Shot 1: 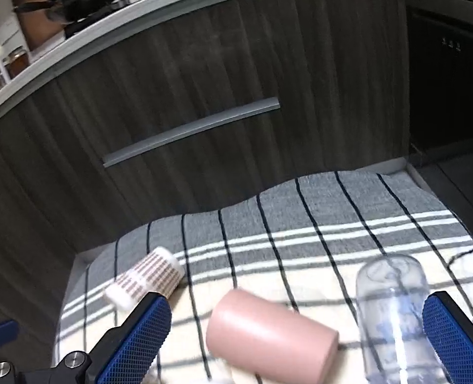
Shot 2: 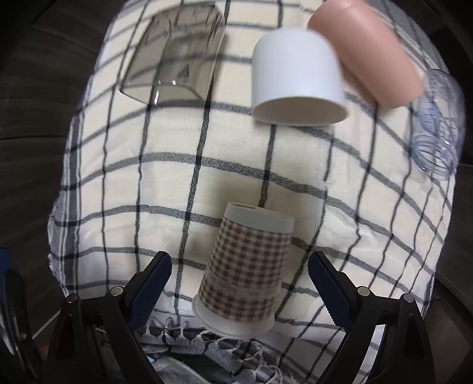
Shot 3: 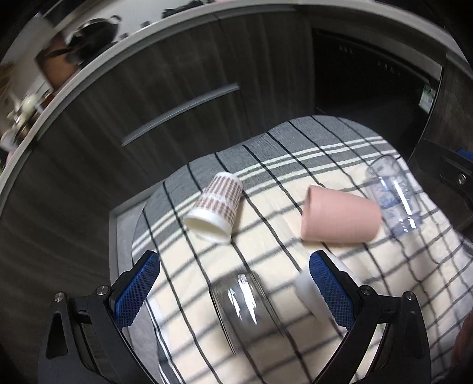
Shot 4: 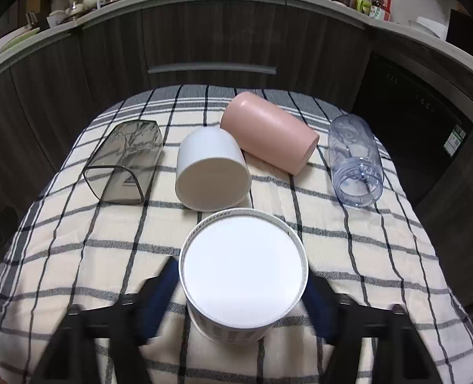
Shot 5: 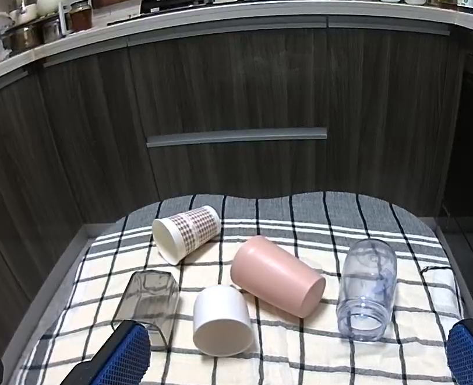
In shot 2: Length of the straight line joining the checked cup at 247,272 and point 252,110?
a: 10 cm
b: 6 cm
a

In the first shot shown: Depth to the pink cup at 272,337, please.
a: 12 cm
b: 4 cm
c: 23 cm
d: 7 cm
c

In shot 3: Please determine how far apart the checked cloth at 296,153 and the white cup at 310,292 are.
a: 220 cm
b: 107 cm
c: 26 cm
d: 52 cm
c

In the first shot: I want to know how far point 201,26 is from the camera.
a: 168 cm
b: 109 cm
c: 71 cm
c

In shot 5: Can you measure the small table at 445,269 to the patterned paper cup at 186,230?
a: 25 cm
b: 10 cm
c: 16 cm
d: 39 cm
d

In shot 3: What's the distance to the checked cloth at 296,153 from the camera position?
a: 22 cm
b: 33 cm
b

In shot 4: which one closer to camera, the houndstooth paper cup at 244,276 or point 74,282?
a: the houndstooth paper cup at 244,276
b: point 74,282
a

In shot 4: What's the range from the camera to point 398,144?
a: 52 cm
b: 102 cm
a

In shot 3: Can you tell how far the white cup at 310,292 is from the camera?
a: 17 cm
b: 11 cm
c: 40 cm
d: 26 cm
a

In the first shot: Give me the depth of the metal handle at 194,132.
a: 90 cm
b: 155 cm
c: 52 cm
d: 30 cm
a

